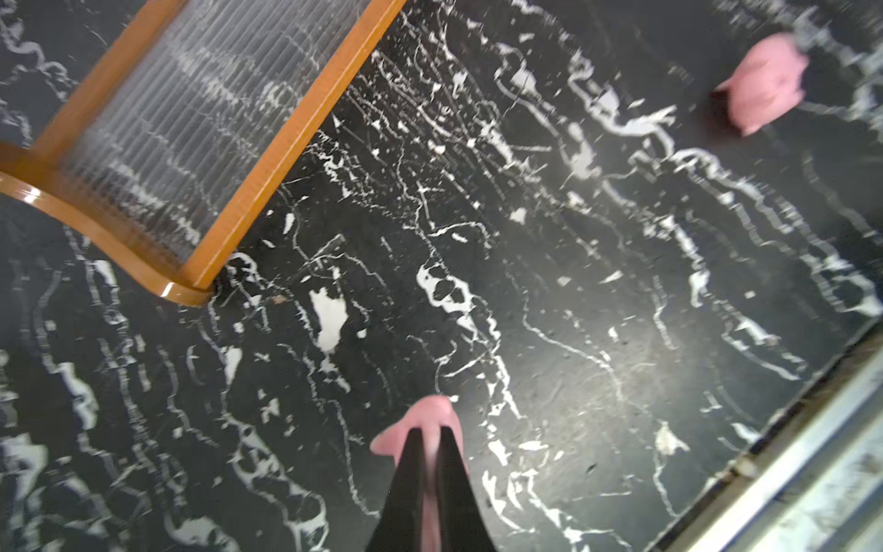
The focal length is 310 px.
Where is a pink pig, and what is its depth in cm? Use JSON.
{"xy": [765, 89], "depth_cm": 19.1}
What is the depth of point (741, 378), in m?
0.19
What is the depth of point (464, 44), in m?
0.24
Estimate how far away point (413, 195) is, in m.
0.23
